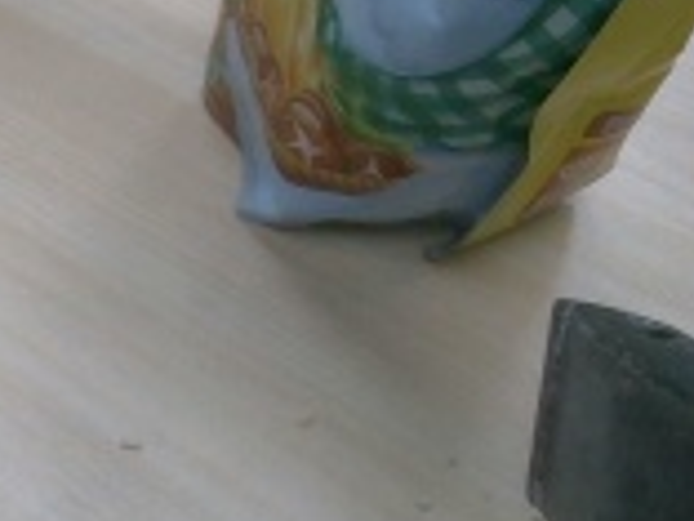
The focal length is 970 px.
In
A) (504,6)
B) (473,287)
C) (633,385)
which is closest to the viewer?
(633,385)

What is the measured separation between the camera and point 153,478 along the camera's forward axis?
158 mm

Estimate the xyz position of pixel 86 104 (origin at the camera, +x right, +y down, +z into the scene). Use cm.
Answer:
(-5.9, -3.5, 21.4)

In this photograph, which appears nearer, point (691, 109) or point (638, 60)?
point (638, 60)

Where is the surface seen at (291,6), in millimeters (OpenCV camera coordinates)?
(-11, -45, 175)

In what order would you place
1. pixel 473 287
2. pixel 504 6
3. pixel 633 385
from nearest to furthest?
1. pixel 633 385
2. pixel 504 6
3. pixel 473 287

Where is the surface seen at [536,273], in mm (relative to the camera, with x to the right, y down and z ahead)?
(36, 3, 205)

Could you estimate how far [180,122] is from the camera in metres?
0.21

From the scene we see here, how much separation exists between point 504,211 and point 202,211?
5.9cm

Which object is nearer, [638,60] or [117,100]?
[638,60]

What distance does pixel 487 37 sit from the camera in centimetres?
14.7

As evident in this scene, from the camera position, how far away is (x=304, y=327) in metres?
0.18

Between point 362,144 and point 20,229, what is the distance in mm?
70

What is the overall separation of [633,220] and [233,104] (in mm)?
88

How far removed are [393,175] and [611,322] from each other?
80 millimetres

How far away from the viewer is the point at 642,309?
20.4 cm

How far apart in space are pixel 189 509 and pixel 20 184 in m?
0.08

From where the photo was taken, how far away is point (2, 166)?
197 mm

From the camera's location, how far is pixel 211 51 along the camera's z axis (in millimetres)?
217

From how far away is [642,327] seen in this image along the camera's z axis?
99mm

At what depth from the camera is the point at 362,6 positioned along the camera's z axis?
15.8 centimetres

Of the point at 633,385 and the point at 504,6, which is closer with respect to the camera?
the point at 633,385

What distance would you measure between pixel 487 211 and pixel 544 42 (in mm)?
44
